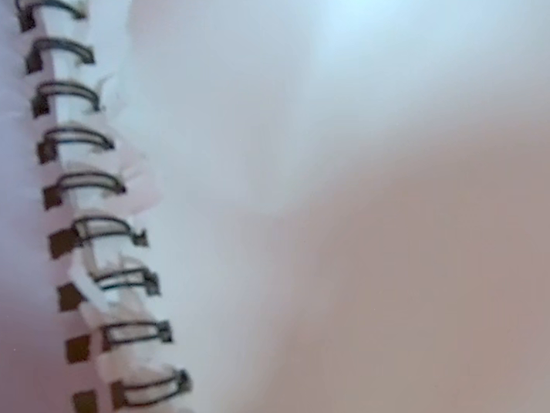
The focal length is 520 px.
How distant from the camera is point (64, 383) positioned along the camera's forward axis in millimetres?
113

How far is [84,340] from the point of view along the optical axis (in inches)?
4.35

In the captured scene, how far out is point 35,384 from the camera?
0.112 meters

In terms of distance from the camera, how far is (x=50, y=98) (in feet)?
0.363

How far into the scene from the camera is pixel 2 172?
112 mm
